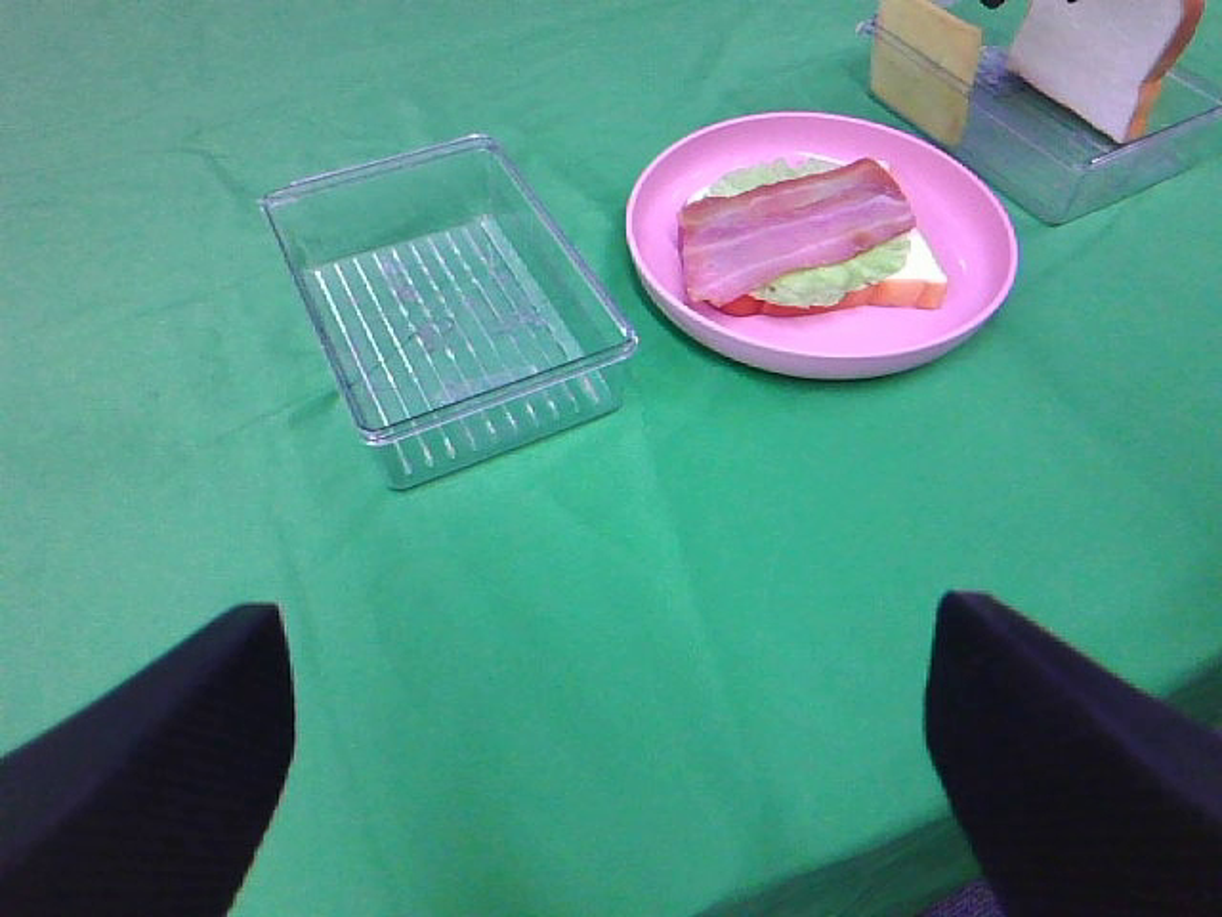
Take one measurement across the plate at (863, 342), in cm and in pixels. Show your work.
Real span ~ 20.8 cm
Opposite edges: (629, 244), (1016, 244)
Span in the image = 1016 - 629 = 387 px
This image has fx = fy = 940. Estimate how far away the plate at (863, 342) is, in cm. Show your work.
Depth = focal length * real span / span in the image = 940 * 20.8 / 387 = 50.5 cm
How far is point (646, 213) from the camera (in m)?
0.539
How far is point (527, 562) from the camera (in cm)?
41.4
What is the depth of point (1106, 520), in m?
0.432
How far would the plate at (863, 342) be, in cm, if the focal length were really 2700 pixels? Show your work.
Depth = focal length * real span / span in the image = 2700 * 20.8 / 387 = 145.1 cm
